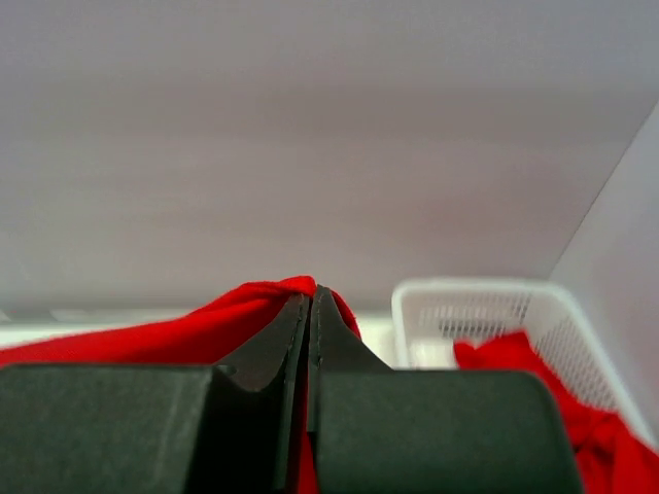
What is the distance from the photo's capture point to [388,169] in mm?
498

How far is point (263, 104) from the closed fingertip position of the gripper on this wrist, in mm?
341

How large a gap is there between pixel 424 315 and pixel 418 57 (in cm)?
35.9

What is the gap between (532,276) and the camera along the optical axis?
2.141 feet

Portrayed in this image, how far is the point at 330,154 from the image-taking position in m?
0.480

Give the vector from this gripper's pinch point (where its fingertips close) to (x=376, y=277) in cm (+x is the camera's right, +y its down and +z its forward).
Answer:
(8.0, 2.2, 49.0)

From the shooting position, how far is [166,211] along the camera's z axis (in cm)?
52.9

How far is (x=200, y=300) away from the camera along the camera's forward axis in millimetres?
662

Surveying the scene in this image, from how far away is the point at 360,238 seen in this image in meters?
0.578

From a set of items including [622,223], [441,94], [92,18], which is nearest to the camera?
[92,18]

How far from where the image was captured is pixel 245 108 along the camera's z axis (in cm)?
43.6

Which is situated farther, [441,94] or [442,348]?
[442,348]

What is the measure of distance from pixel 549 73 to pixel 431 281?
294 millimetres

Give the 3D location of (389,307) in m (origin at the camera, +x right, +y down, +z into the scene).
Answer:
(0.099, 0.089, 0.668)

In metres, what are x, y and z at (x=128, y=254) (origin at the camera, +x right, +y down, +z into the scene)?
(-0.293, 0.002, 0.583)

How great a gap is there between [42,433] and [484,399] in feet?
0.113

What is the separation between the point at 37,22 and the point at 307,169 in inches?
11.59

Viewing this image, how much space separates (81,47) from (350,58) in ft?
0.859

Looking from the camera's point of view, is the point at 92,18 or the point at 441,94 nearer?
the point at 92,18

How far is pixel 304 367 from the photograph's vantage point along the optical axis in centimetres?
8.3

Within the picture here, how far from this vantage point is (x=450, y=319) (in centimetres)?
61.6

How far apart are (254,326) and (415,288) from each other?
0.442 m

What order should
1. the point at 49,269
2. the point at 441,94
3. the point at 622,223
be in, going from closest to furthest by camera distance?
the point at 441,94
the point at 622,223
the point at 49,269

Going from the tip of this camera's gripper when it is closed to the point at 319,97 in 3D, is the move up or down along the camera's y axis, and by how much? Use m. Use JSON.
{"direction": "up", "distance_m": 0.184}

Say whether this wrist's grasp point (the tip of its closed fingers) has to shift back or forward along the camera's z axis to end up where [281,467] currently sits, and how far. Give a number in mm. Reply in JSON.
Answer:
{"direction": "back", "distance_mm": 81}

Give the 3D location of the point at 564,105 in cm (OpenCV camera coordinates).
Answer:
(26.5, -16.6, 44.9)

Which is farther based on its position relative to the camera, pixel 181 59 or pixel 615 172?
pixel 615 172
